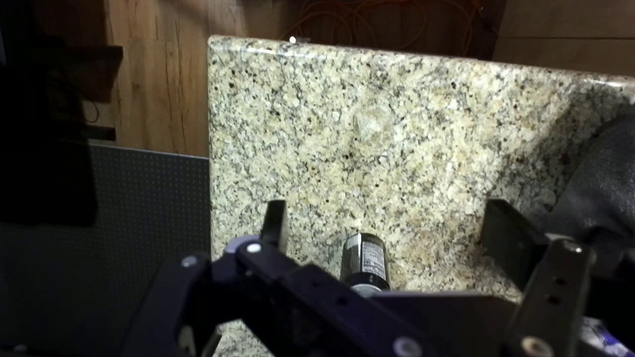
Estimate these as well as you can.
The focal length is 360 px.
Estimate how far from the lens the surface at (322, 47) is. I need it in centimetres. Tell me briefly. The distance from the camera to the surface at (322, 47) is 46.3 centimetres.
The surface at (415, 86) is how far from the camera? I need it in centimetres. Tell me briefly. The surface at (415, 86) appears at a camera distance of 45.8 centimetres.
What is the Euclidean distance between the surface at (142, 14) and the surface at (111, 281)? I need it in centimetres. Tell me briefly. The distance of the surface at (142, 14) from the surface at (111, 281) is about 124.8 centimetres.
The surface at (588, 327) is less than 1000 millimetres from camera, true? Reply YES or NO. YES
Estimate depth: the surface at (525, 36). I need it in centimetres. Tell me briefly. Looking through the camera, the surface at (525, 36) is about 95.9 centimetres away.
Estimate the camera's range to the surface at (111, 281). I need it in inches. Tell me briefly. From the viewpoint of this photo, the surface at (111, 281) is 70.0 inches away.
